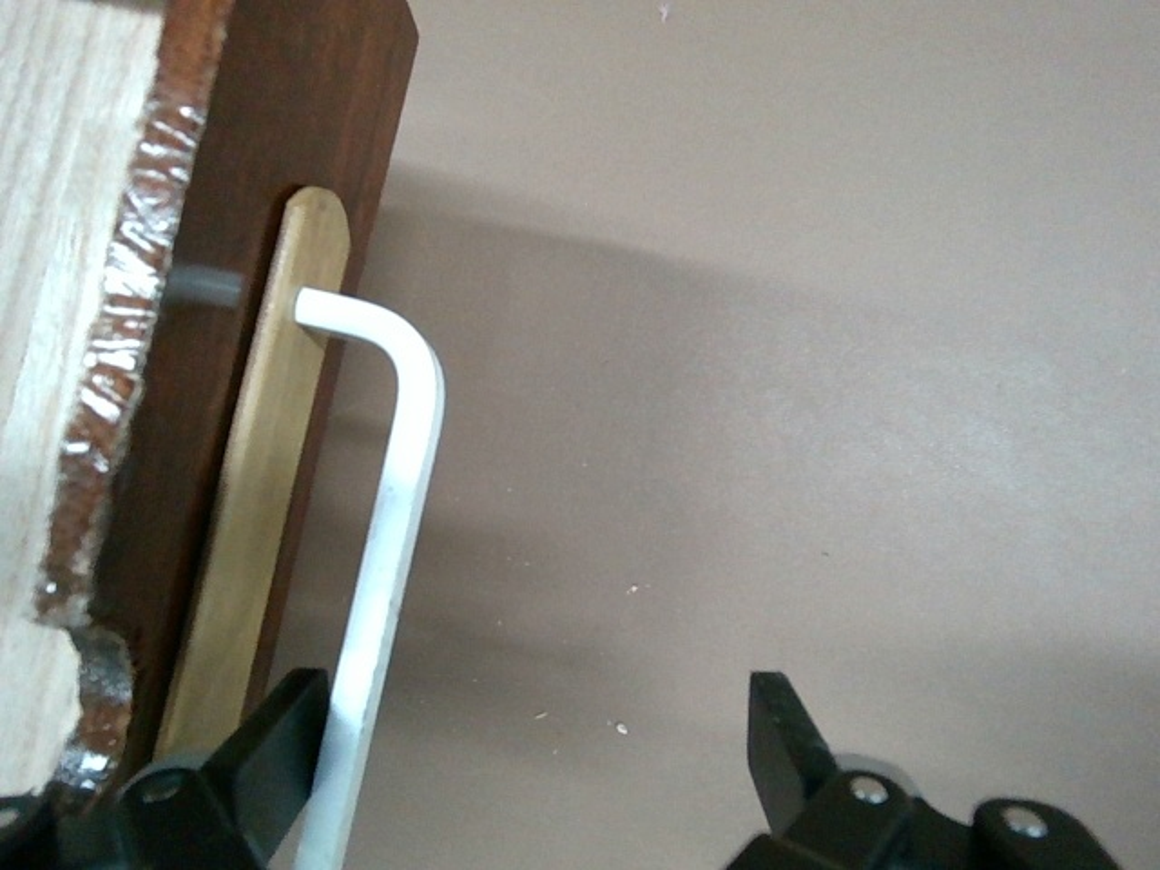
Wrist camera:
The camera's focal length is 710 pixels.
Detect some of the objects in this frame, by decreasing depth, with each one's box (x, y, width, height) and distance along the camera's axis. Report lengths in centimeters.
1. white metal handle: [295, 288, 149, 582], 13.7 cm
2. dark brown wooden cabinet: [36, 0, 381, 794], 12.0 cm

